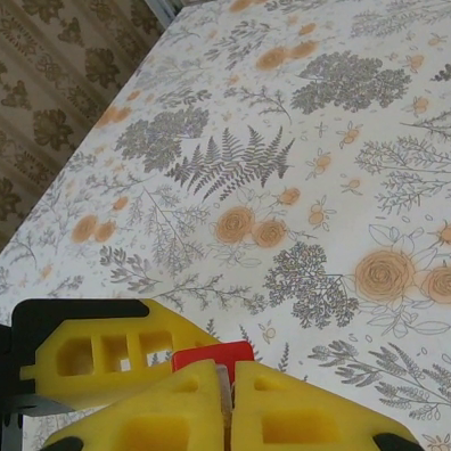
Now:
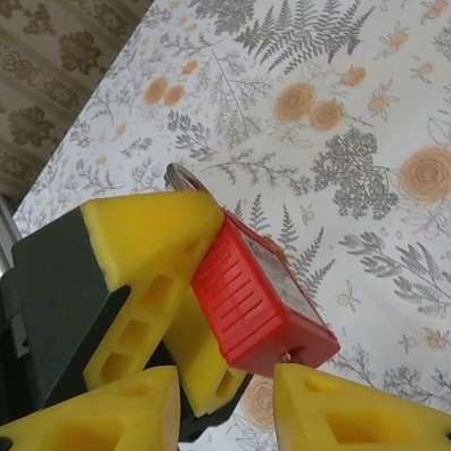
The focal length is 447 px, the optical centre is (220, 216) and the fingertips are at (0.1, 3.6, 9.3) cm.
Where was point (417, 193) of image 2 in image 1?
[375, 294]
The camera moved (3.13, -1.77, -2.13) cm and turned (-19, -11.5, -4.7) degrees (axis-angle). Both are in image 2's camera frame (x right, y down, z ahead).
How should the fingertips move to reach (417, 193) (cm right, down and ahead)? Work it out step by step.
Match in image 1: (375, 294)
Lens distortion: small
With the camera's turn undone = (375, 294) rotated by (19, 11.5, 4.7) degrees = (482, 162)
Disparity in x = 482 − 417 = 65 px
Pixels from centre = 482 − 220 = 262 px
Depth = (focal length × move right − pixels from centre × move ahead) ÷ disparity = (447 × 3.13 − 262 × (-2.13)) ÷ 65 = (1399.11 − (-558.06)) ÷ 65 = 1957.17 ÷ 65 = 30.1 cm
Right of the camera = (x − centre x) × depth ÷ focal length = (417 − 220) × 30.1 ÷ 447 = 13.3 cm
Down from the camera = (y − centre y) × depth ÷ focal length = (193 − 216) × 30.1 ÷ 447 = -1.5 cm
From the fingertips = (right, down, depth) − fingertips = (13.3, -1.5, 30.1) − (0.1, 3.6, 9.3) = (13.2, -5.1, 20.8) cm
Would the fingertips close on that exact spot? no
